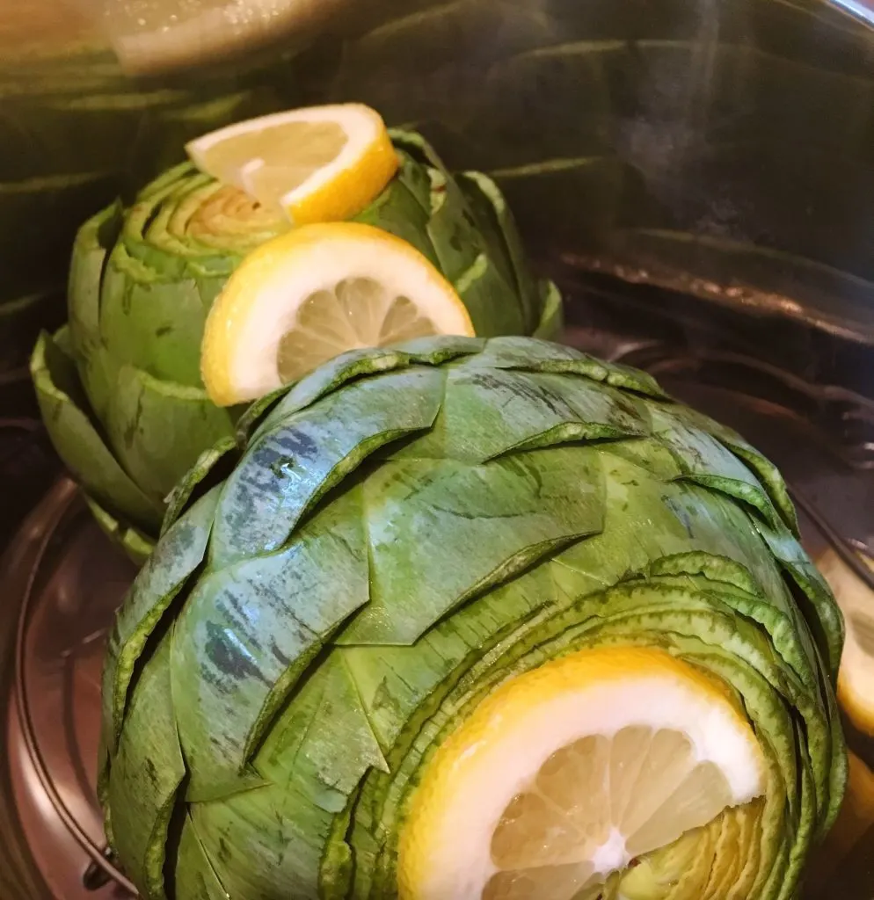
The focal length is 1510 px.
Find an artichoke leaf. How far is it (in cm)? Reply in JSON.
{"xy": [261, 642], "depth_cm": 22.9}
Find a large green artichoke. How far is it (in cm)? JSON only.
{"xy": [172, 294], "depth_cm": 30.4}
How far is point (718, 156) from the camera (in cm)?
36.5
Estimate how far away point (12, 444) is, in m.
0.37
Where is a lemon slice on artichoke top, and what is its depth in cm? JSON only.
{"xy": [319, 306], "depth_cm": 28.8}
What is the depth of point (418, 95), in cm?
37.4
